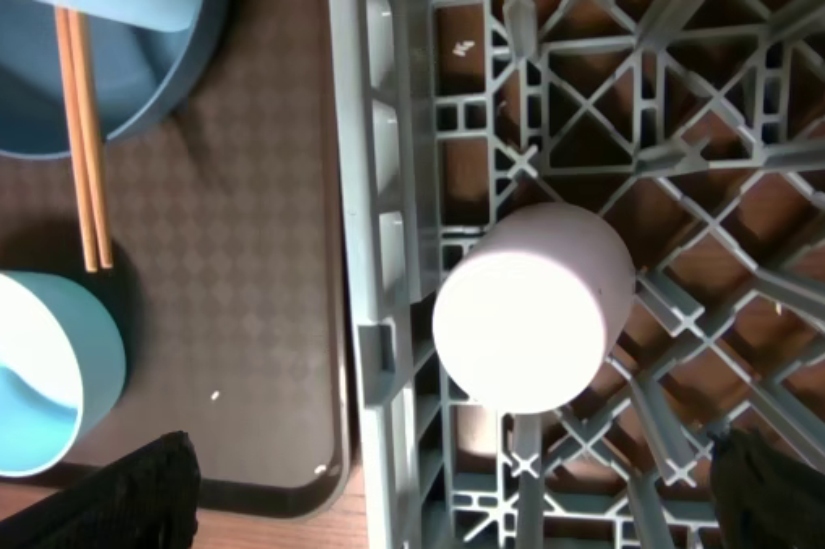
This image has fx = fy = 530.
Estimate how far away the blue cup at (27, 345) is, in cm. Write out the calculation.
True span ~ 11.6 cm
Edges: (27, 272), (27, 475)
Span in pixels = 475 - 272 = 203 px
Depth = focal length * true span / span in pixels = 530 * 11.6 / 203 = 30.3 cm
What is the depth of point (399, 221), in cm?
21.1
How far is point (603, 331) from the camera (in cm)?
16.1
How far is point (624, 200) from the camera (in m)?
0.249
